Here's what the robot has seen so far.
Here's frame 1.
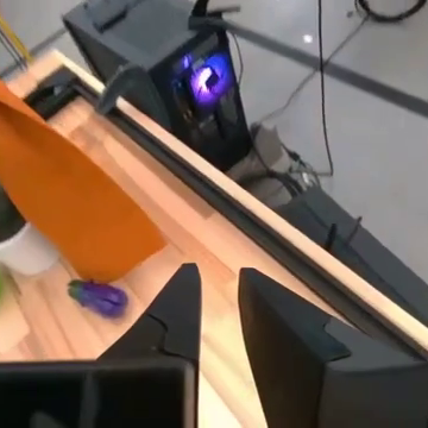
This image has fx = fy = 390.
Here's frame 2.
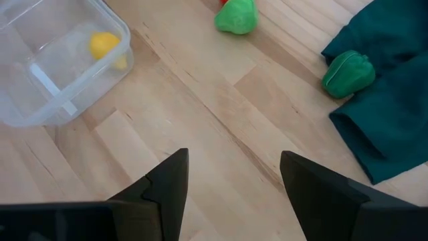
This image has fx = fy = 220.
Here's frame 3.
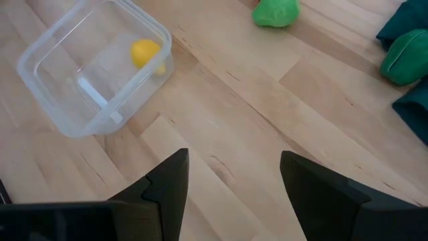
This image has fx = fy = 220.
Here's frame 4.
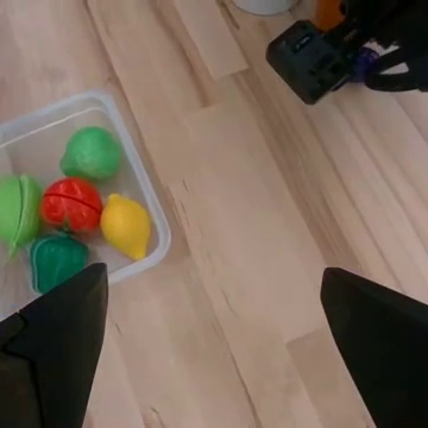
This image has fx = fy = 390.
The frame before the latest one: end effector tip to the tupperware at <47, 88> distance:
0.31 m
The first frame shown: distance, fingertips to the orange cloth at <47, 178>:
0.29 m
